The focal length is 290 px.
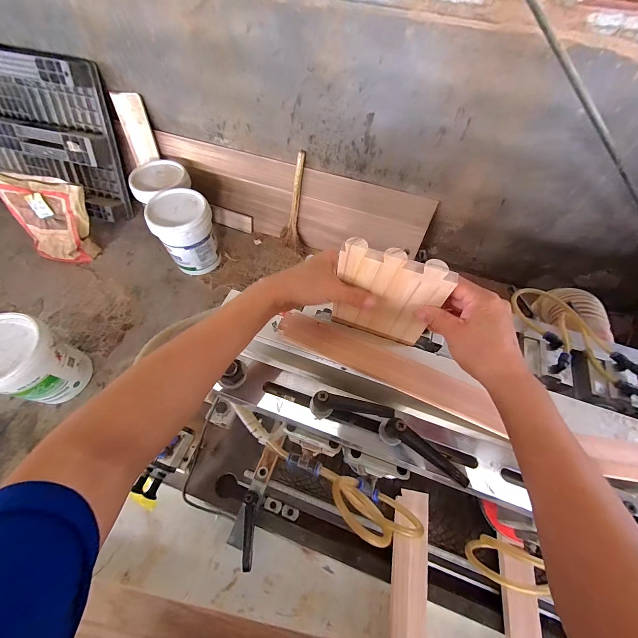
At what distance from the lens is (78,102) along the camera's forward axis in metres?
1.526

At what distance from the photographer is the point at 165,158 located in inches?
67.46

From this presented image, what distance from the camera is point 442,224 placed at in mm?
1570

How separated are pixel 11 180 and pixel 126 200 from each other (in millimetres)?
491

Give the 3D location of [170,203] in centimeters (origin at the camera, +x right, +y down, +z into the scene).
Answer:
(-70.1, -54.4, 137.5)

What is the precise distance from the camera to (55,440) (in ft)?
0.704

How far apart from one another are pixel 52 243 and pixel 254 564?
6.181ft

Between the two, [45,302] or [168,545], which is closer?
[168,545]

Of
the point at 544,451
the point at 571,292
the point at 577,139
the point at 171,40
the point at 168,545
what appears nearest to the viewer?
the point at 544,451

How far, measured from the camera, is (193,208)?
1.418m

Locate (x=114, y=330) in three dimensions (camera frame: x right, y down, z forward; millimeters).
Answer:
(-1064, 58, 1513)

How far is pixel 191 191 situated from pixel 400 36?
3.653 ft

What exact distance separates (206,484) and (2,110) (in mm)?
2402

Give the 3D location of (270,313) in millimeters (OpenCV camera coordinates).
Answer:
(-54, -6, 325)

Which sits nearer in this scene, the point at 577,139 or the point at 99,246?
the point at 577,139

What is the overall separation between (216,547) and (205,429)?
0.179 metres

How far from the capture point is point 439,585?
438 millimetres

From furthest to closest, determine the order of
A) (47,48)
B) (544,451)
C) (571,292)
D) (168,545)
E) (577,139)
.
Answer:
(47,48) → (577,139) → (571,292) → (168,545) → (544,451)

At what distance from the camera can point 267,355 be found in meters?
0.466

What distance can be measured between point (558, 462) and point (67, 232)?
7.026 feet

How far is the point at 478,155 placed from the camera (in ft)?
4.114

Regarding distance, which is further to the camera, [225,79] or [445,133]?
[225,79]

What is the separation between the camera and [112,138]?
1.599 m
